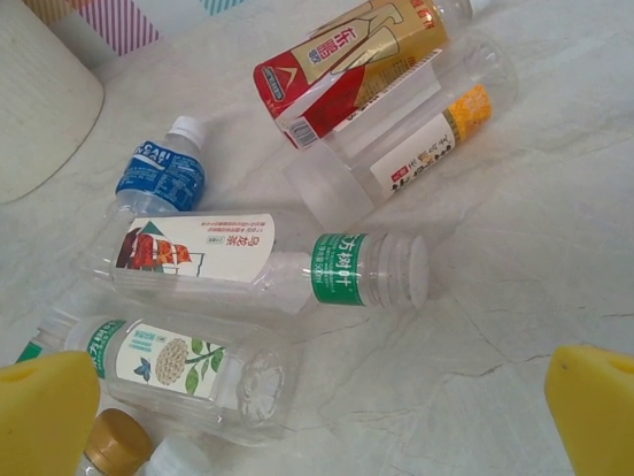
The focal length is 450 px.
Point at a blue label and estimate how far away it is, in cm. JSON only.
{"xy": [174, 176], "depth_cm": 36.1}
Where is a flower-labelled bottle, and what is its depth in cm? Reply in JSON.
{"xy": [219, 377], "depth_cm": 22.6}
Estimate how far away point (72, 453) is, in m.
0.085
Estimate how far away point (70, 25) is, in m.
0.648
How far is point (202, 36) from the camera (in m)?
0.580
